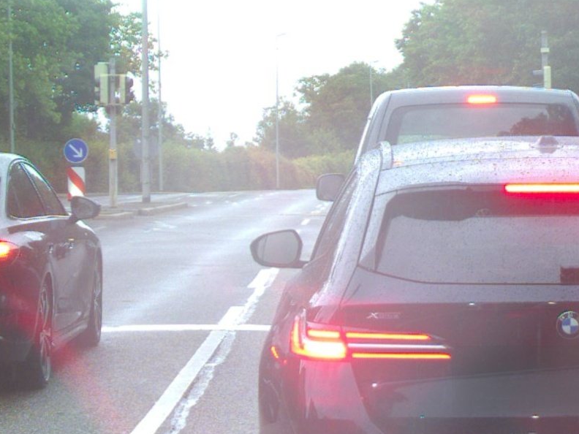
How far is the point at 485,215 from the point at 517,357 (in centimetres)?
44

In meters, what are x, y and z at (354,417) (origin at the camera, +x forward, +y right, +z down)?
(7.37, 0.19, 0.58)

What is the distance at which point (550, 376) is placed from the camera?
7338 millimetres

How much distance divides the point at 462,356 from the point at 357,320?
345 mm

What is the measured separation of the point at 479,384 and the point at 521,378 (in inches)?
5.0

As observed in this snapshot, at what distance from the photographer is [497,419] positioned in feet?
24.0

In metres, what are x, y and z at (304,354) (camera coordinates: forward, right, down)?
(7.41, 0.04, 0.40)

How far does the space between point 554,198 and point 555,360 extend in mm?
489

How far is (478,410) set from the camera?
7298 millimetres

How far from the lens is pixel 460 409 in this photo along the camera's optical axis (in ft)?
24.0

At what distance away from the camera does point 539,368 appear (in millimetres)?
7285

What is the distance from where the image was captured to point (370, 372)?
288 inches

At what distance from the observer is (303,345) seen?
7.42m

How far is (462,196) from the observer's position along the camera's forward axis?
734 cm

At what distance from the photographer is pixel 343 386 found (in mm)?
7320

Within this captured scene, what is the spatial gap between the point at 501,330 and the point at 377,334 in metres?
0.36

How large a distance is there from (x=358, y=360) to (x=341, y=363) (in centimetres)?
8

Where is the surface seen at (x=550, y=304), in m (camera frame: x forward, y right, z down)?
(7.26, 0.76, 0.25)
